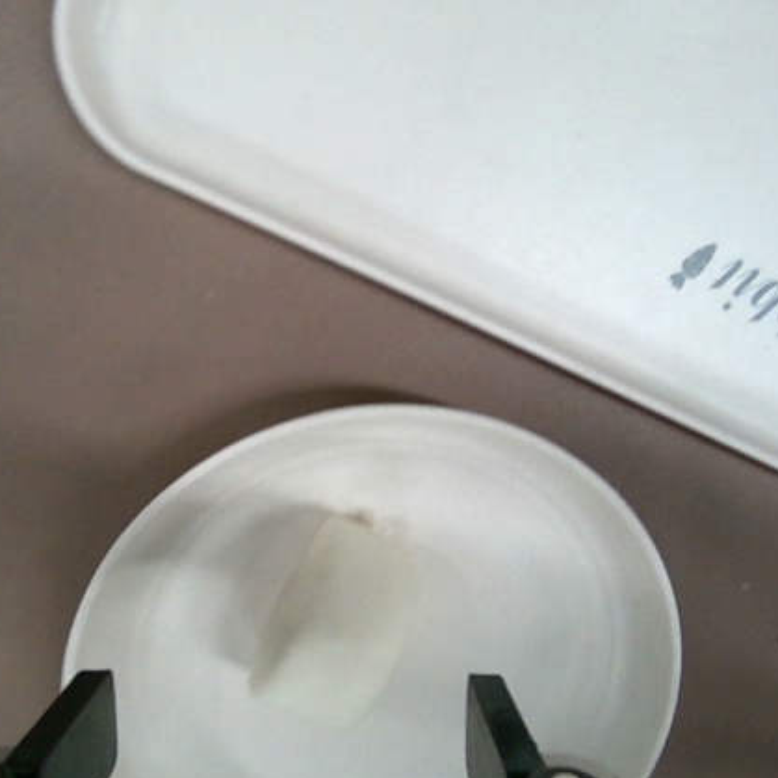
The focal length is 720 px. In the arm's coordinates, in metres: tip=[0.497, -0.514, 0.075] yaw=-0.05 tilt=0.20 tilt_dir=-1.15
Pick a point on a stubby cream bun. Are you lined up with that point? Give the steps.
Stubby cream bun: pixel (333, 619)
Where the gripper would land: (283, 622)
Offset right in the picture ≈ 0.015 m
Offset up in the picture ≈ 0.003 m
Picture right, in the arm's axes = (cos(yaw), sin(yaw)) = (cos(-0.05), sin(-0.05)) = (0.999, -0.050)
Picture up, in the arm's axes = (-sin(yaw), cos(yaw)) = (0.050, 0.999)
Move = offset right * picture right + offset up * picture up = 0.015 * (0.999, -0.050) + 0.003 * (0.050, 0.999) = (0.015, 0.002) m
Goal = tip + move = (0.497, -0.514) + (0.015, 0.002) = (0.512, -0.512) m
Length of the move = sqrt(0.015^2 + 0.002^2) = 0.015 m
Lined up (within 0.02 m)? 0.015 < 0.02, so yes
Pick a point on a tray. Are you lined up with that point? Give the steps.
Tray: pixel (513, 166)
Where the gripper would land: (283, 622)
Offset right in the picture ≈ 0.072 m
Offset up in the picture ≈ 0.127 m
Picture right, in the arm's axes = (cos(yaw), sin(yaw)) = (cos(-0.05), sin(-0.05)) = (0.999, -0.050)
Picture up, in the arm's axes = (-sin(yaw), cos(yaw)) = (0.050, 0.999)
Move = offset right * picture right + offset up * picture up = 0.072 * (0.999, -0.050) + 0.127 * (0.050, 0.999) = (0.078, 0.123) m
Goal = tip + move = (0.497, -0.514) + (0.078, 0.123) = (0.575, -0.391) m
Length of the move = sqrt(0.078^2 + 0.123^2) = 0.146 m
Lined up (within 0.02 m)? 0.146 >= 0.02, so no
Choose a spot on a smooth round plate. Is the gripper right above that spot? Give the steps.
Smooth round plate: pixel (554, 557)
Where the gripper would land: (283, 622)
Offset right in the picture ≈ 0.091 m
Offset up in the picture ≈ 0.006 m
Picture right, in the arm's axes = (cos(yaw), sin(yaw)) = (cos(-0.05), sin(-0.05)) = (0.999, -0.050)
Picture up, in the arm's axes = (-sin(yaw), cos(yaw)) = (0.050, 0.999)
Move = offset right * picture right + offset up * picture up = 0.091 * (0.999, -0.050) + 0.006 * (0.050, 0.999) = (0.091, 0.001) m
Goal = tip + move = (0.497, -0.514) + (0.091, 0.001) = (0.588, -0.513) m
Length of the move = sqrt(0.091^2 + 0.001^2) = 0.091 m
Lined up (within 0.02 m)? 0.091 >= 0.02, so no
